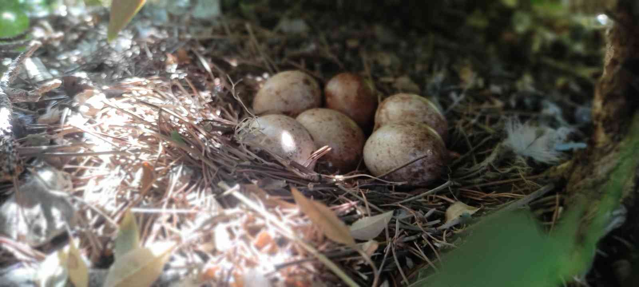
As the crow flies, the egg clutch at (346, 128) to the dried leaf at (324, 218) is 0.085m.
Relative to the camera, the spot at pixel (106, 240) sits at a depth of 0.212m.
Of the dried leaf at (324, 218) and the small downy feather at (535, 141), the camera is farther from the small downy feather.
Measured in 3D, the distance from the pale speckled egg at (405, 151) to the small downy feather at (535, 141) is 0.078m.
